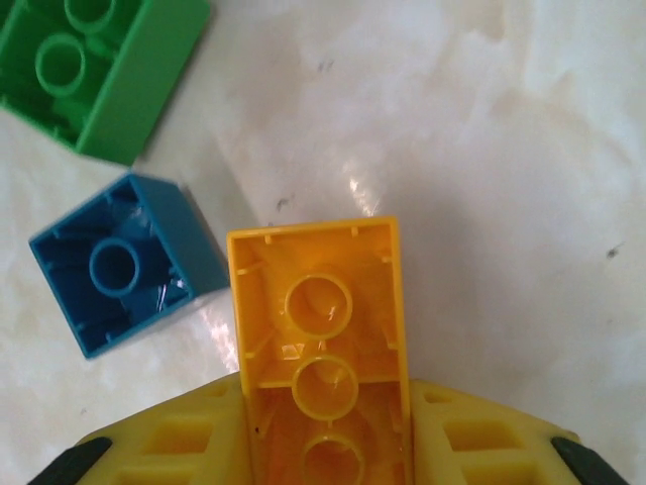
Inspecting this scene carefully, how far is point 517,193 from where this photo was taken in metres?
0.094

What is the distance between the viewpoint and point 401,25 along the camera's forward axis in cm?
9.8

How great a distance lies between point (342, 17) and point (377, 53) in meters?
0.013

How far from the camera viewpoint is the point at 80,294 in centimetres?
9.5

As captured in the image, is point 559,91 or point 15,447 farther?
point 15,447

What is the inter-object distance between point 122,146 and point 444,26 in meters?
0.086

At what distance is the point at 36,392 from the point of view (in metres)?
0.120

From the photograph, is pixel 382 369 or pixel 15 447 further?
pixel 15 447

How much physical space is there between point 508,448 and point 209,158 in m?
0.094

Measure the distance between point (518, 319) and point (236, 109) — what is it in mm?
89

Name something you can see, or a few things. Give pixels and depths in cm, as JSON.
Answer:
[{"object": "green lego", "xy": [96, 71], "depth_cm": 9.4}, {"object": "yellow-orange lego", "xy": [321, 323], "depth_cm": 8.2}, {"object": "blue lego", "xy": [121, 263], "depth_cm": 9.7}]

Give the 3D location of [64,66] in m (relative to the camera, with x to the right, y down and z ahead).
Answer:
(-0.063, -0.044, 0.095)

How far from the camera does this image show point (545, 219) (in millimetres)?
93

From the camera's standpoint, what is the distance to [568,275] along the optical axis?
0.092 metres

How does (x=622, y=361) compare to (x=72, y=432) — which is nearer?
(x=622, y=361)

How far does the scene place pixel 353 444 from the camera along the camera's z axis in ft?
0.255

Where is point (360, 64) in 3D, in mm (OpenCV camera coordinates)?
(10, -46, 100)

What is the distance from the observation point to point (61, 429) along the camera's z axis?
0.119 metres
